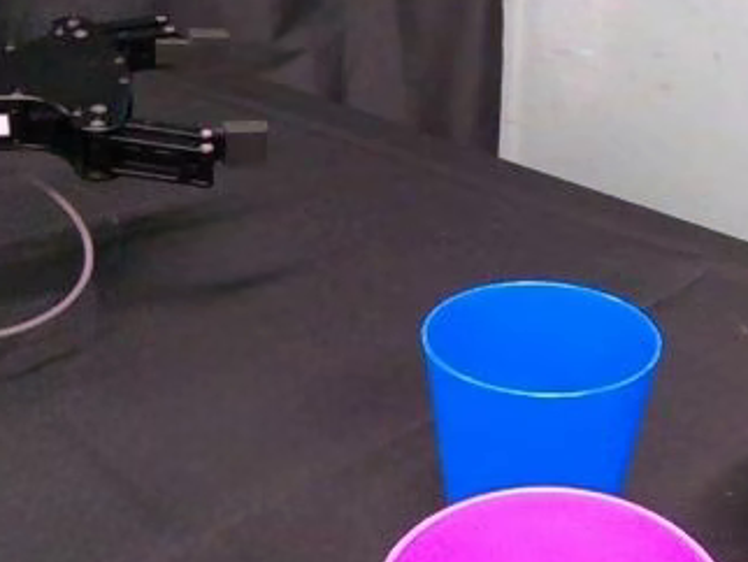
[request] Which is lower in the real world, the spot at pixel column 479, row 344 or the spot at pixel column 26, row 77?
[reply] spot at pixel column 479, row 344
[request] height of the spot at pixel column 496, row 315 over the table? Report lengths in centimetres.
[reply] 7.3
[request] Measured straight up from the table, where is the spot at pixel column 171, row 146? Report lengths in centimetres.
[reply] 8.7
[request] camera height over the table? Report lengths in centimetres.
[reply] 20.1
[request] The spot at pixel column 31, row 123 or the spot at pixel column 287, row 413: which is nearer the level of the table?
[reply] spot at pixel column 287, row 413
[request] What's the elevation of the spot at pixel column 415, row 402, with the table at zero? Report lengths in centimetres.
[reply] 0.0
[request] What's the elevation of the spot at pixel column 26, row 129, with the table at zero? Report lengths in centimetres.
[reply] 9.3
